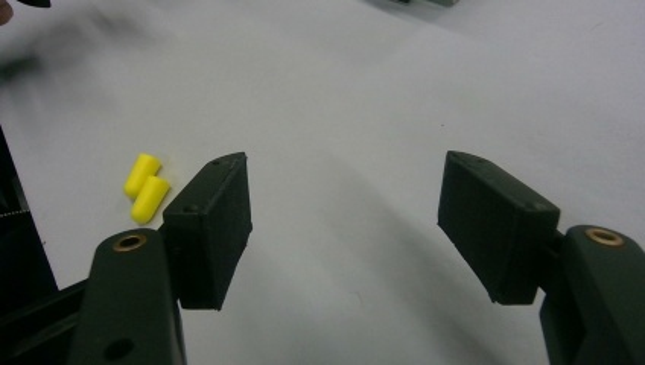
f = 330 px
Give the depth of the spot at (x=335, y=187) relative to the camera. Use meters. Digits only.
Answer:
0.155
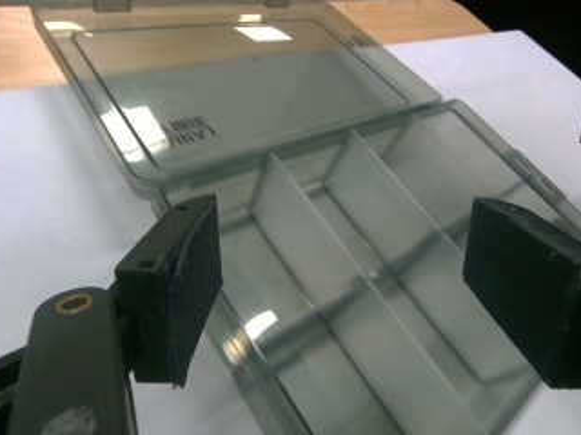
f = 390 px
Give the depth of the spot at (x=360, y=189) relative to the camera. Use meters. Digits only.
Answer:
0.195
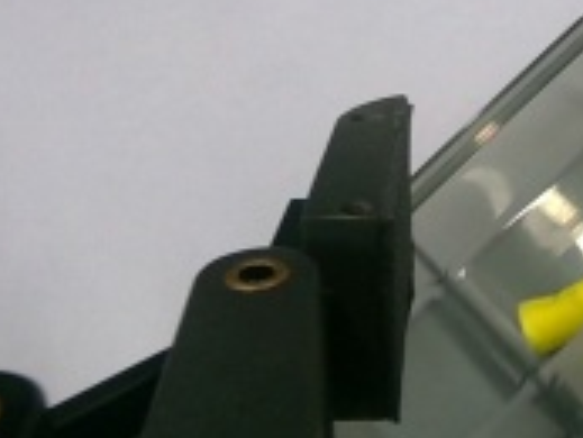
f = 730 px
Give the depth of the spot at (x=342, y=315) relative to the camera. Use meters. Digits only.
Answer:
0.084
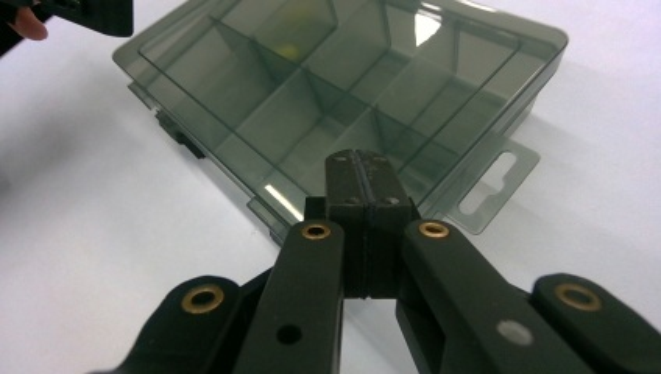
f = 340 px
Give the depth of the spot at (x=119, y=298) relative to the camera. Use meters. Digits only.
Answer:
0.197
